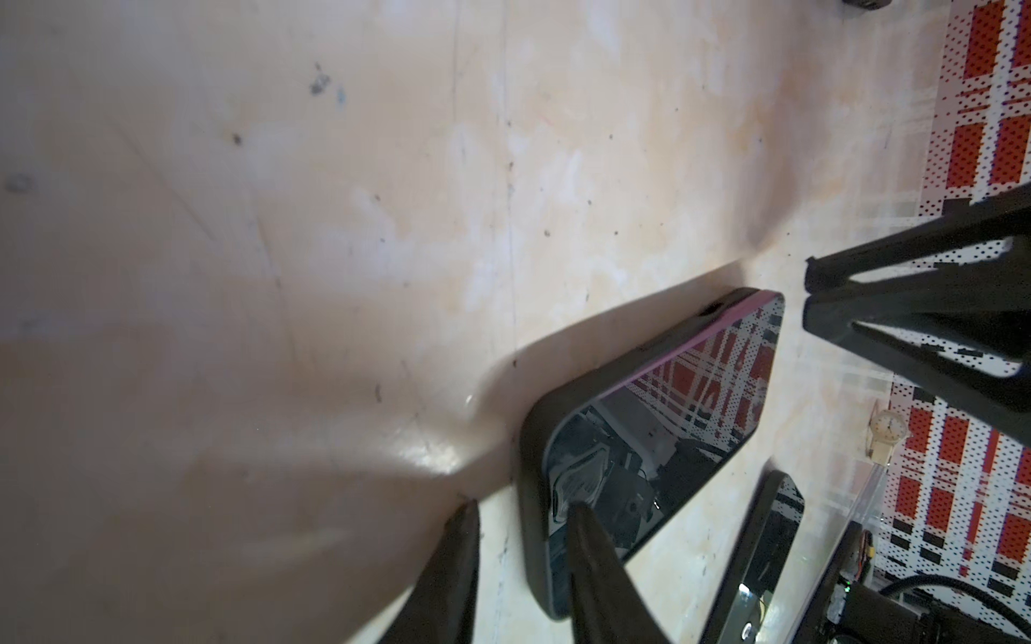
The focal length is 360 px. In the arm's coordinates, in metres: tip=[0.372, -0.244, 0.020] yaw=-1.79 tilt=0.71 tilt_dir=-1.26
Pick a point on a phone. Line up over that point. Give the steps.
Phone: at (635, 432)
Where the gripper would land: (495, 505)
Offset right in the picture ≈ 0.047 m
Offset up in the picture ≈ 0.013 m
Picture right, in the arm's axes = (cos(yaw), sin(yaw)) = (cos(-1.79), sin(-1.79)) = (-0.217, -0.976)
Picture up, in the arm's axes = (-sin(yaw), cos(yaw)) = (0.976, -0.217)
Move = offset right × picture right + offset up × picture up = 0.047 × (-0.217, -0.976) + 0.013 × (0.976, -0.217) = (0.002, -0.049) m
Target = tip + move = (0.372, -0.244) + (0.002, -0.049) = (0.374, -0.293) m
Length of the move = √(0.002² + (-0.049)²) = 0.049 m
Lined up to begin with (within 0.02 m)? 0.049 ≥ 0.02, so no
